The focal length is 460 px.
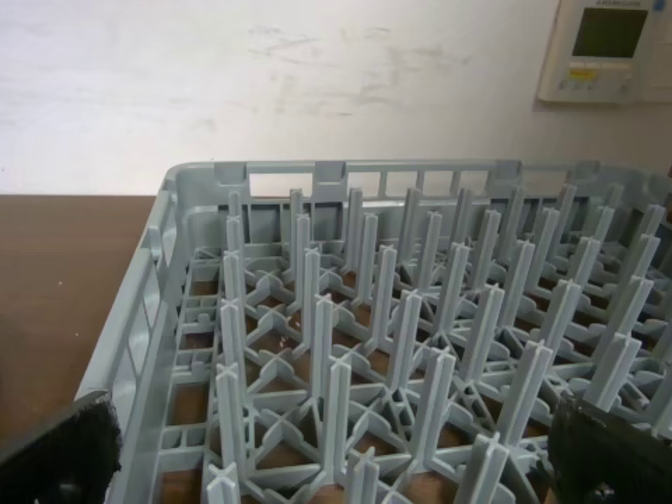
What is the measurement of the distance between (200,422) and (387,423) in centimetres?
12.0

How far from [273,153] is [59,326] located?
0.334 meters

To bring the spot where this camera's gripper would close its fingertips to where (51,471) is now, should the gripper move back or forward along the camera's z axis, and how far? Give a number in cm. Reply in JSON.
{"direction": "back", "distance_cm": 2.2}

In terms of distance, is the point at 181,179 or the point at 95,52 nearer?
the point at 181,179

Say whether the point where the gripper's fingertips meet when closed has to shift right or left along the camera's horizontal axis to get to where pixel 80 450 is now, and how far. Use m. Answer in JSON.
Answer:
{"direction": "left", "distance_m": 0.045}

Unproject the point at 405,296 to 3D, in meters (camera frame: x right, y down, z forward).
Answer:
(0.043, 0.027, 0.282)

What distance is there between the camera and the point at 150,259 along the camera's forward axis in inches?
10.74

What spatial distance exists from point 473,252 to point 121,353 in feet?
1.101

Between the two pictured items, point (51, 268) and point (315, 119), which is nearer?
point (51, 268)

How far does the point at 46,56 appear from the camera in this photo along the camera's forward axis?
1.699 feet

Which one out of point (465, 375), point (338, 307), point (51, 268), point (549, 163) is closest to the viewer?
point (465, 375)

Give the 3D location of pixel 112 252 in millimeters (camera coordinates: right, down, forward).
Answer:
(-236, 1, 478)

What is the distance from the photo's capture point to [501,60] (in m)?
0.574

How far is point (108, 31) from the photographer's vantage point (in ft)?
1.682

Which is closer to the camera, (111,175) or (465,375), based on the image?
(465,375)

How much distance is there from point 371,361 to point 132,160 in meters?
0.429

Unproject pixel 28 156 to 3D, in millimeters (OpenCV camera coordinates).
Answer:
(-390, -122, 569)

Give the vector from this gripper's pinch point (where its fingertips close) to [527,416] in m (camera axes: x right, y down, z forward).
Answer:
(0.113, 0.062, 0.171)

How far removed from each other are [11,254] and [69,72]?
0.737 ft

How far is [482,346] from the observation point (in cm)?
31.7

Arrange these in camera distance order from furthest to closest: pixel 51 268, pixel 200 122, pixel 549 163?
pixel 200 122 → pixel 549 163 → pixel 51 268

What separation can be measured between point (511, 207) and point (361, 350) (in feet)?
0.770

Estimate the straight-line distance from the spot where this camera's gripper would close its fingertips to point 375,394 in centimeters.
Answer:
21.8

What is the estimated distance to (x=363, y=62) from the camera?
1.832ft

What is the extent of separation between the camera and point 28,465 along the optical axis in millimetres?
68

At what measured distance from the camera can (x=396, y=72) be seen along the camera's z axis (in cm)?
56.8

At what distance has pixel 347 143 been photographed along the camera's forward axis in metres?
0.606
